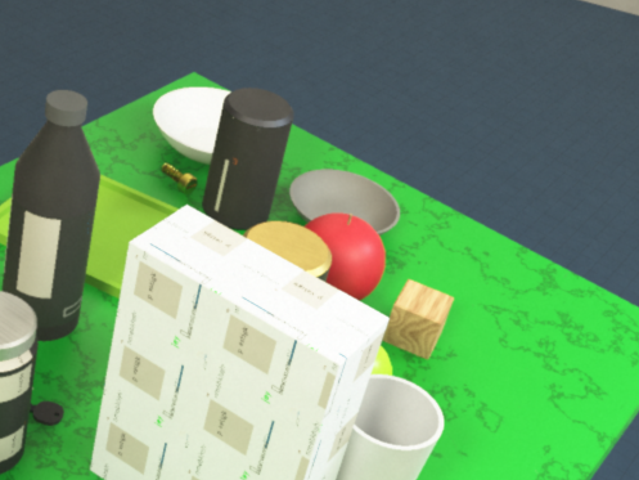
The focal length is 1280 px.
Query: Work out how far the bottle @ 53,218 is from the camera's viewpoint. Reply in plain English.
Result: It's 95.8 centimetres away.
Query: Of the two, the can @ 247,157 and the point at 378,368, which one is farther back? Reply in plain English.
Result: The can @ 247,157.
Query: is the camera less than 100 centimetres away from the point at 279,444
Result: Yes.
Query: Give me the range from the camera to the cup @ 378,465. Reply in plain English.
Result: Roughly 87.0 centimetres.
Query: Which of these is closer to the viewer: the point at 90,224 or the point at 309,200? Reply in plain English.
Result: Going with the point at 90,224.
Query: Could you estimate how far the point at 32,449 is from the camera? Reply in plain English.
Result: It's roughly 93.3 centimetres from the lens.
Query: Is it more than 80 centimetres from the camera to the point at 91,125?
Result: Yes.
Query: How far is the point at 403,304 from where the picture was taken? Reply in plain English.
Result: 110.6 centimetres or so.
